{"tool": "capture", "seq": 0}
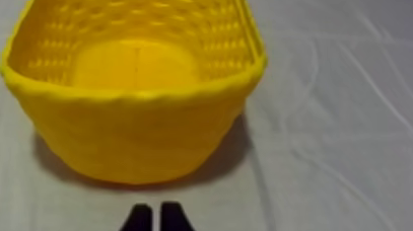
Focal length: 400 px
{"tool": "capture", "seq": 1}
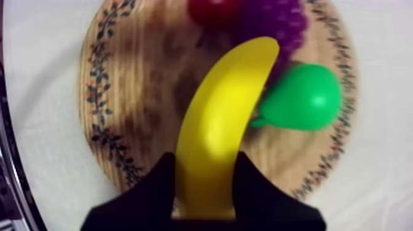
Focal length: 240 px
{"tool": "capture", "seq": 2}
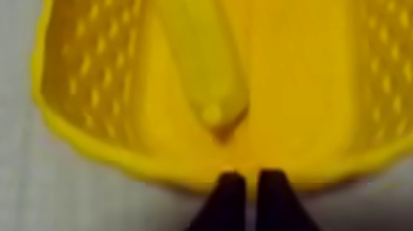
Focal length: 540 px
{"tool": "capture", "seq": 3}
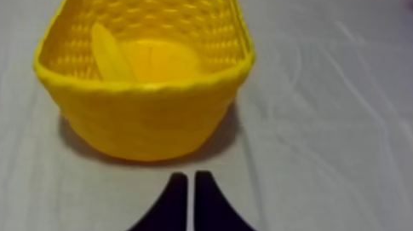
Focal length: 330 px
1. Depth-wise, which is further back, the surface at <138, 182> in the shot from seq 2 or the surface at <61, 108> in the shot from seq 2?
The surface at <138, 182> in the shot from seq 2.
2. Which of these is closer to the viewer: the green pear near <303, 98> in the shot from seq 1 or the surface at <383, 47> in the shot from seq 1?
The green pear near <303, 98> in the shot from seq 1.
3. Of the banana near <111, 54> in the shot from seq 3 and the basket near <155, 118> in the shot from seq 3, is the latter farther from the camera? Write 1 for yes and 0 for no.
0
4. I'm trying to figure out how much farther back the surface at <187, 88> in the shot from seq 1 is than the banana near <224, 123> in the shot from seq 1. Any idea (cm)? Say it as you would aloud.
Eleven centimetres.
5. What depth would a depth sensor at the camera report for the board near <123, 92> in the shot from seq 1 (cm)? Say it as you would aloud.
Twenty-one centimetres.
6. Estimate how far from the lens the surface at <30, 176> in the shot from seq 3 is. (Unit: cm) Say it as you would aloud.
Twenty-seven centimetres.
